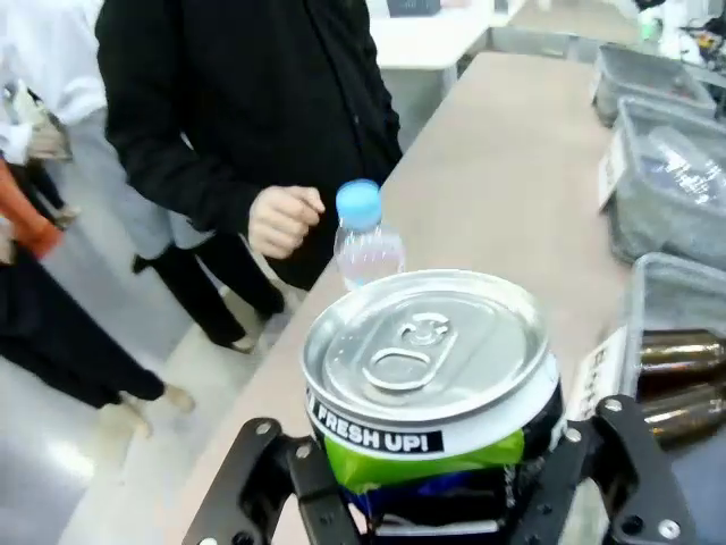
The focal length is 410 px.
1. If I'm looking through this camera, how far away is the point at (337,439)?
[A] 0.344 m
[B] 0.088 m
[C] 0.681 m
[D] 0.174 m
B
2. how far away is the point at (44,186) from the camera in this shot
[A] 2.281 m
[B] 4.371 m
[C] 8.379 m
A
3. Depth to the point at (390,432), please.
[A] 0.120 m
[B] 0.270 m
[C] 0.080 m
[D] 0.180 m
C
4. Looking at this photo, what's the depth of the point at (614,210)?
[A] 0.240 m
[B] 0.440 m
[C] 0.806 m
B
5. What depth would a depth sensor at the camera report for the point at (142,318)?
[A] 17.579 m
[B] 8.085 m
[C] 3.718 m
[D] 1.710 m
D
